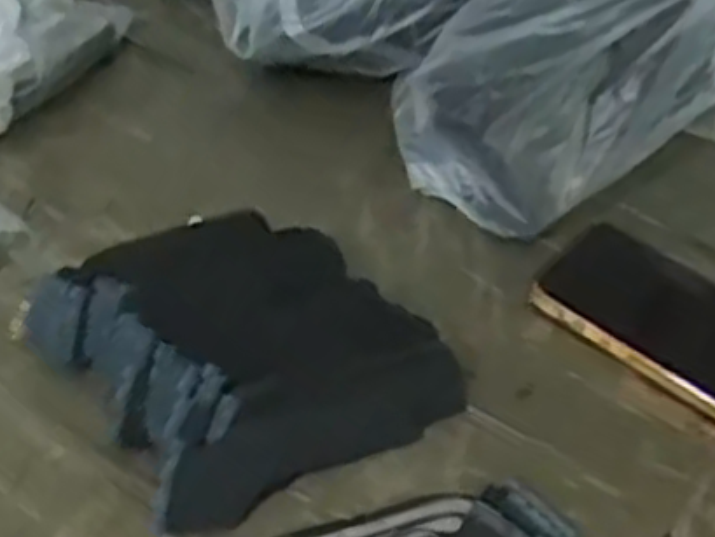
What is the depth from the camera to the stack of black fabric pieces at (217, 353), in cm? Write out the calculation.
Opposite edges: (23, 322), (465, 401)
Physical span across the line of sight: about 20.0 cm
Span in the image = sqrt((465 - 23)^2 + (401 - 322)^2) = 449 px
Focal length: about 1140 px
Depth = focal length * physical span / span in the image = 1140 * 20.0 / 449 = 50.8 cm
